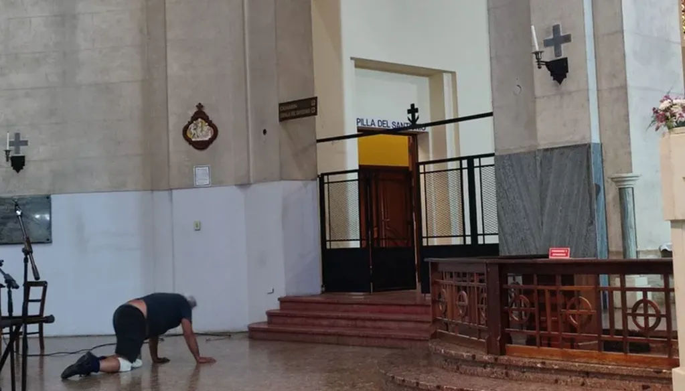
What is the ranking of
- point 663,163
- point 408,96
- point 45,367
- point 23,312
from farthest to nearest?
point 408,96, point 45,367, point 23,312, point 663,163

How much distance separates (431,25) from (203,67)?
471cm

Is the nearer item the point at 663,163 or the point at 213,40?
the point at 663,163

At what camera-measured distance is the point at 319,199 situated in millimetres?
11445

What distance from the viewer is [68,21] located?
11719 millimetres

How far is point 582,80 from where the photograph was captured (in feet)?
25.3

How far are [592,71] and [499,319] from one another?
3161 mm

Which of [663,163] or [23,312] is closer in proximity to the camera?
[663,163]

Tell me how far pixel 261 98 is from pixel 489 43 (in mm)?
3522

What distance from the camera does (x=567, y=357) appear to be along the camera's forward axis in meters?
5.33

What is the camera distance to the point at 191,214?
1128 cm

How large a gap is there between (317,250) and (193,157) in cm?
216

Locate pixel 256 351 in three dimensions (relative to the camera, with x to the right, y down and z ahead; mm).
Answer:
(-957, 1738, 9078)

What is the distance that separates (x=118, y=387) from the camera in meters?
6.95

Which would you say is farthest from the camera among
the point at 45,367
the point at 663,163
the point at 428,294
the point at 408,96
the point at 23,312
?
the point at 408,96

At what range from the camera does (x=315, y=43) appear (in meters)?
12.7

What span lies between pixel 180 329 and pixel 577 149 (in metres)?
6.17

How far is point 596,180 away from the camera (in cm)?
770

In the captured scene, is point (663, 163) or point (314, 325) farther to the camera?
point (314, 325)

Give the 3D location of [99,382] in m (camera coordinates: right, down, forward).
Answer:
(-2.19, 1.68, 7.32)

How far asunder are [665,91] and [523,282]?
3.29 m

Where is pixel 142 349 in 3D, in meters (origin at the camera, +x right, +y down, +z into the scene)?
(-2.37, 1.82, 9.65)

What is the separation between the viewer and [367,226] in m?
11.1
